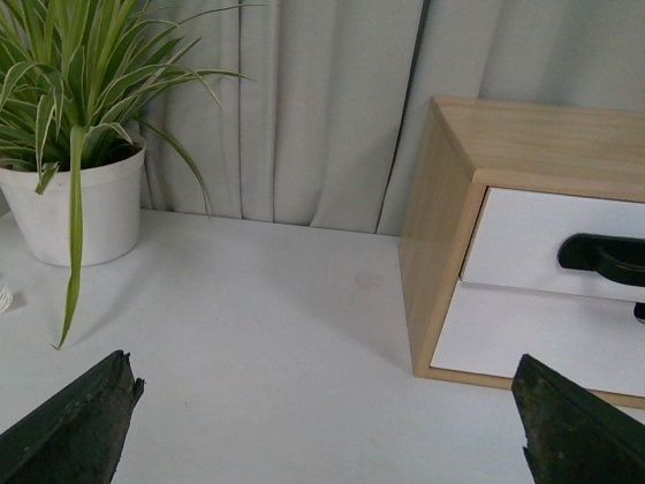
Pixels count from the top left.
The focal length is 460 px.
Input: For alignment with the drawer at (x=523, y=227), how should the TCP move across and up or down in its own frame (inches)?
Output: 6.8 in right / 2.5 in down
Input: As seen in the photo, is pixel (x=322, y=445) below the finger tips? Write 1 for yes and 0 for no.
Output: 1
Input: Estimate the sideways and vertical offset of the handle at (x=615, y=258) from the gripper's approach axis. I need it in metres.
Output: 0.230 m right / 0.076 m down
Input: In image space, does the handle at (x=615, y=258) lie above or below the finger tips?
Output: above
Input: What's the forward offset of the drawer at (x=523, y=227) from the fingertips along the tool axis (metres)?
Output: 0.232 m
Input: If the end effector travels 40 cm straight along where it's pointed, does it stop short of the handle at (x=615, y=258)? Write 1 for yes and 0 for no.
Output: 0
